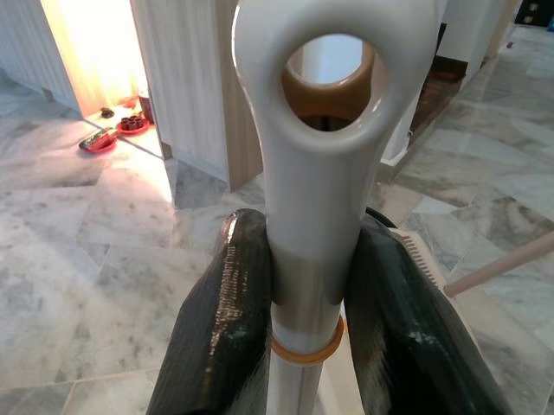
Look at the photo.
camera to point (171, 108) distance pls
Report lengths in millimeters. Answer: 1285
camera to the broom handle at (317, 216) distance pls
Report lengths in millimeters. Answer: 69
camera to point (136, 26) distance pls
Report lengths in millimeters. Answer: 1163
